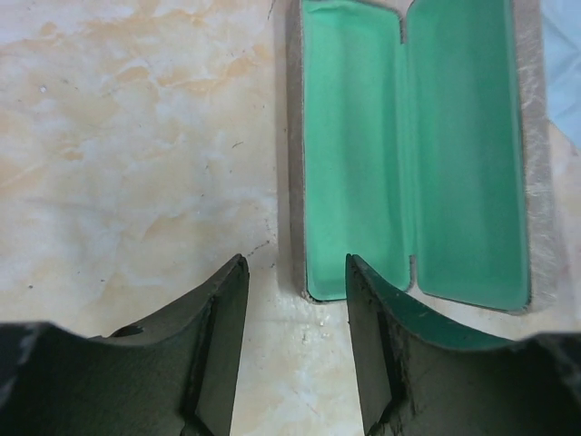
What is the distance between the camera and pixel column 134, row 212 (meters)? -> 0.157 m
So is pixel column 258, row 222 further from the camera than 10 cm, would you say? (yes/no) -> yes
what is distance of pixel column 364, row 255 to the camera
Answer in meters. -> 0.199 m
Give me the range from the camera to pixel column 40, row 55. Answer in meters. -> 0.146 m
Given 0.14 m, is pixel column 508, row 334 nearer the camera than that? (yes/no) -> no
